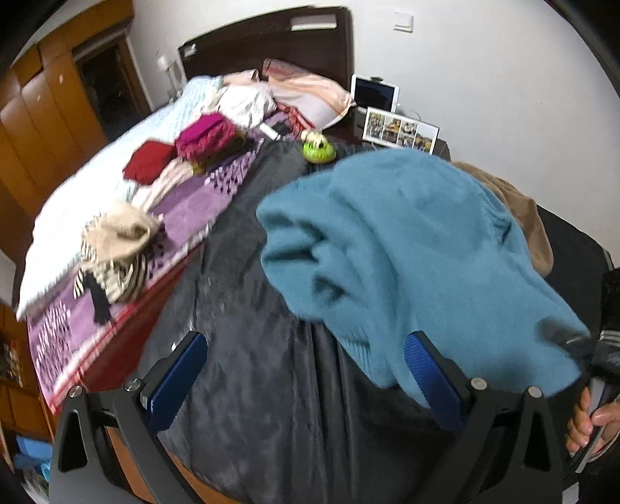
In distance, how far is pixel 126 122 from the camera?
1.780 metres

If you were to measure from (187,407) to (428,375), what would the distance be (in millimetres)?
303

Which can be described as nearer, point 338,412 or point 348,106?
point 338,412

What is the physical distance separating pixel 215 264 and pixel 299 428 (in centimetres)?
26.9

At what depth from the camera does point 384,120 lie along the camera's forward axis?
0.767m

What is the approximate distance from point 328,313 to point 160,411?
0.678 ft

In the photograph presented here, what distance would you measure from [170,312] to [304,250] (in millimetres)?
234

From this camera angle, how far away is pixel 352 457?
0.683 ft

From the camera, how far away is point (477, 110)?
2.208 feet

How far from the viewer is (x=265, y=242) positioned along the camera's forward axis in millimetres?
384

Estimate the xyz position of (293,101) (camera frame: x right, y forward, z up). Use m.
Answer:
(-0.062, 0.986, 0.808)

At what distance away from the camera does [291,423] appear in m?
0.237

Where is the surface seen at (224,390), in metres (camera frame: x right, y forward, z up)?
(-0.104, 0.263, -0.160)

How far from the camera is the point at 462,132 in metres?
0.808

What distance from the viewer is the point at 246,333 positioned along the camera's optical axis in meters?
0.305

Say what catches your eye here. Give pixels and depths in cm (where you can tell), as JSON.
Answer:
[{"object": "purple patterned blanket", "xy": [186, 209], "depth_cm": 80.4}, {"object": "white quilt", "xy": [78, 202]}, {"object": "brown garment", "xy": [519, 209]}, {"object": "green toy", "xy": [319, 150], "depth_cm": 46.9}, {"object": "tablet", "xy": [374, 93], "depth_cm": 78.2}, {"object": "dark headboard", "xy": [271, 43]}]

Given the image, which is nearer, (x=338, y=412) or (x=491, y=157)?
(x=338, y=412)
